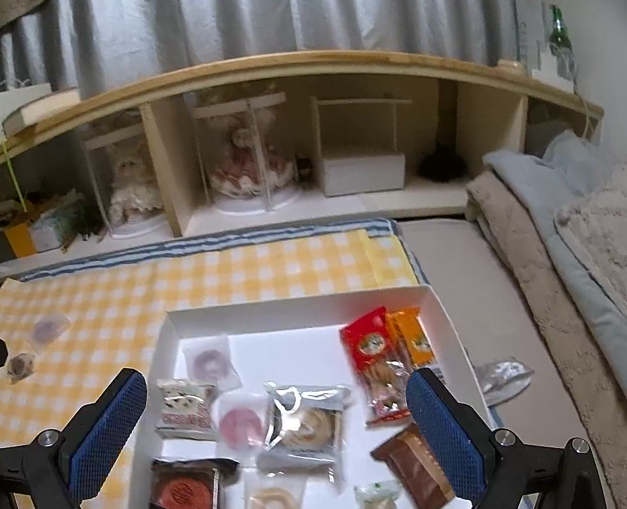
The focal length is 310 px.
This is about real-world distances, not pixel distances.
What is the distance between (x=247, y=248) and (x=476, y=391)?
0.352 meters

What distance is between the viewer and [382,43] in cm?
61.4

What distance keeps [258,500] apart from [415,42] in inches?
35.77

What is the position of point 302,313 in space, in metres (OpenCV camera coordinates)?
(-0.012, 0.065, 0.344)

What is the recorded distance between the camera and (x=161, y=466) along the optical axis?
203 mm

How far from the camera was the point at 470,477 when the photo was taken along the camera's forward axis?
0.184 ft

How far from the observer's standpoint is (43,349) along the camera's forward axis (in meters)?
0.306

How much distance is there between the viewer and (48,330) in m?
0.331

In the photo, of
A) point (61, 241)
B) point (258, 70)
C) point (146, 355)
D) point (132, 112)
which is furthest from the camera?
point (61, 241)

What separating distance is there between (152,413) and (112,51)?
2.493 feet

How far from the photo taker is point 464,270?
1.488 ft

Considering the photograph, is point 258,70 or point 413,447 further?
point 258,70

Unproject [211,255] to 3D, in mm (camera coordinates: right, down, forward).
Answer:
(-150, 0, 447)

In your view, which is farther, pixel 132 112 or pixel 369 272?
pixel 132 112

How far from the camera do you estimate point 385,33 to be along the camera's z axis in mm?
602

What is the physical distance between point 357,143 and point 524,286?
41.8 cm

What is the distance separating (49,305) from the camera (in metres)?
0.371
